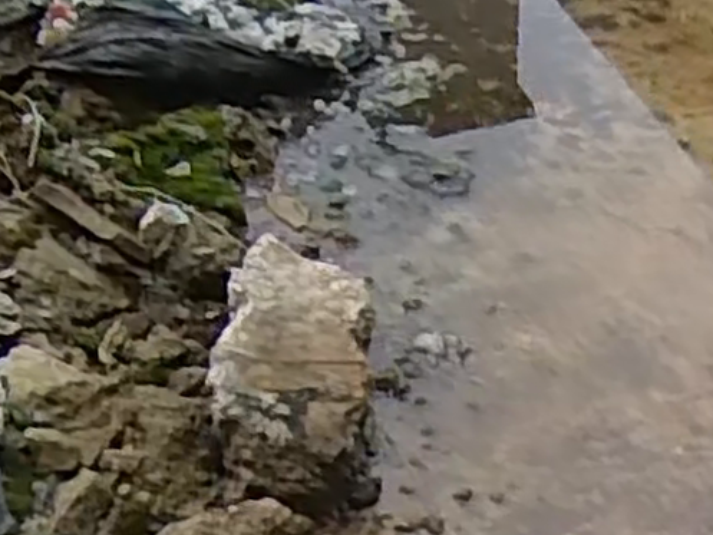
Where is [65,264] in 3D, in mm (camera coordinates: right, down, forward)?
(-276, -2, 1053)

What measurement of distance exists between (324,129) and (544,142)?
0.287 m

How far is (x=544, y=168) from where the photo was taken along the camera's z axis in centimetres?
138.1

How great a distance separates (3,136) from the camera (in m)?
1.156

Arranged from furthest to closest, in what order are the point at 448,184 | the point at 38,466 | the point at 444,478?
the point at 448,184, the point at 444,478, the point at 38,466

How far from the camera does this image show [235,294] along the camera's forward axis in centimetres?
102.3

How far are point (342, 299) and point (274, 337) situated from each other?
0.077 meters

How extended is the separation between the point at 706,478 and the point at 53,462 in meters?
0.563

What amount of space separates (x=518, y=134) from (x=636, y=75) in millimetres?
273

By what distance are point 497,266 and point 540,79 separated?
42.6 cm

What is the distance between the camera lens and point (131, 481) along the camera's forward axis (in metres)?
0.916

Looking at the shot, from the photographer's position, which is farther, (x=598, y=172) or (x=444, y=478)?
(x=598, y=172)

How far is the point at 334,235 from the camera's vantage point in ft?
4.191

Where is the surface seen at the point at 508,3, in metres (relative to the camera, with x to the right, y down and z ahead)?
(0.240, -0.414, 1.766)

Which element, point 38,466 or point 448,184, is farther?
point 448,184

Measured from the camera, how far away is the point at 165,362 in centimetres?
105.3

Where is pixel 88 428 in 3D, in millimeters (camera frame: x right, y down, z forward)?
(-226, 136, 927)

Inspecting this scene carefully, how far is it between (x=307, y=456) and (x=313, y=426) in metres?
0.025

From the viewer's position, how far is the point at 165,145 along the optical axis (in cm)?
129.7

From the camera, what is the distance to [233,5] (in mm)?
1523

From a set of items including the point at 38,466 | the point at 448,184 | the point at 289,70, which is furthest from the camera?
the point at 289,70

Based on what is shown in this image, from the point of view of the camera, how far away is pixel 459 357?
1.106 m
